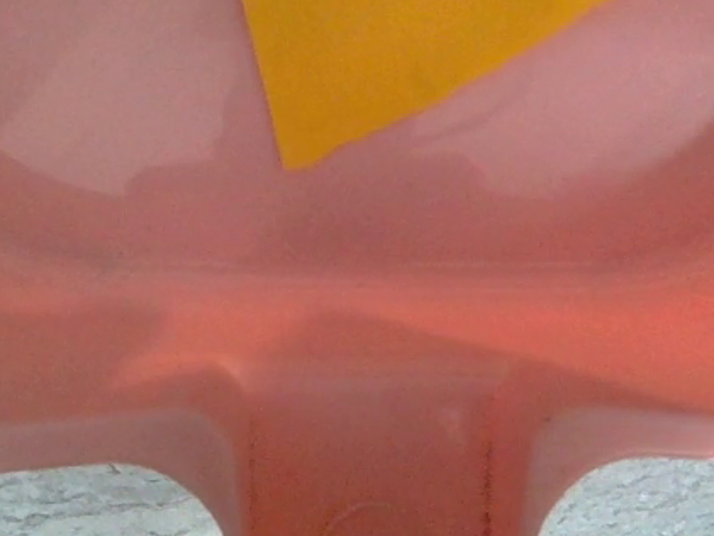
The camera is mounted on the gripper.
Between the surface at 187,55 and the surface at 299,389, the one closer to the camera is the surface at 299,389.
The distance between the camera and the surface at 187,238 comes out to 0.085 m.
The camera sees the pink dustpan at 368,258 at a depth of 0.086 m.
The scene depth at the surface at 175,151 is 0.083 m.
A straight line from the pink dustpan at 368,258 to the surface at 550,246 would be 0.024 m long.
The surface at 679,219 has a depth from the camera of 0.085 m.
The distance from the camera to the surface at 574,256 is 0.087 m.
